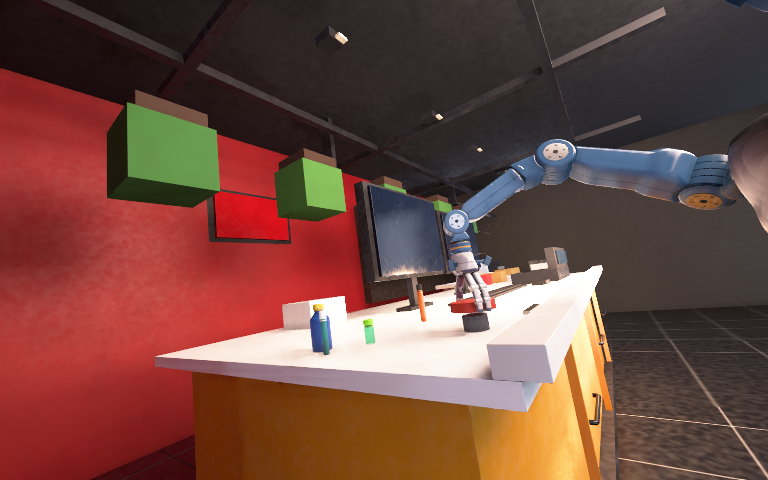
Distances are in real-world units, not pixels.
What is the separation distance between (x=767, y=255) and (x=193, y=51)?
26.923 ft

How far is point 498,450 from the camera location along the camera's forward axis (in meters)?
0.62

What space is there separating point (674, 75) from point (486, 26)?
3.01 m

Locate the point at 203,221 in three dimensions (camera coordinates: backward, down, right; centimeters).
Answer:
(-338.5, -20.6, -201.3)

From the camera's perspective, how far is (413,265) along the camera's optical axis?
5.731 feet

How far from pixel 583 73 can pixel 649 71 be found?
0.91 meters

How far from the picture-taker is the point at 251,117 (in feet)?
11.41

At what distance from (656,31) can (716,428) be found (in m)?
3.48

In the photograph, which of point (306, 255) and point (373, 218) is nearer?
point (373, 218)

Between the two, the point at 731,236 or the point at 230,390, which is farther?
the point at 731,236

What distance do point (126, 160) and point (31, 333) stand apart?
6.158 ft

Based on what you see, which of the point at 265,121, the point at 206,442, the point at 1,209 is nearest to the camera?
the point at 206,442

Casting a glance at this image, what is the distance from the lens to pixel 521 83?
287.0 cm

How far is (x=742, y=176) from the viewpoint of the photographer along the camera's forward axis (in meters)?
0.58

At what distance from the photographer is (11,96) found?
241.0cm

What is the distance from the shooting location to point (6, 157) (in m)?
2.33

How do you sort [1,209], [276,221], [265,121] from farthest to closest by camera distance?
[276,221], [265,121], [1,209]

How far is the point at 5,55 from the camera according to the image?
2294 mm

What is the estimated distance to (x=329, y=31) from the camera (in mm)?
2069

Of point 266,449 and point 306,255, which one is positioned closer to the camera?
point 266,449

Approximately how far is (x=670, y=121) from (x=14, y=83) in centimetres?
841.2

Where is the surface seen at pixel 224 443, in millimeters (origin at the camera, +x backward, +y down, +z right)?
(-1075, 720, -565)

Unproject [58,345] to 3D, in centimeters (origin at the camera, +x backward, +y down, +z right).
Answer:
(-234.7, 81.6, -251.6)
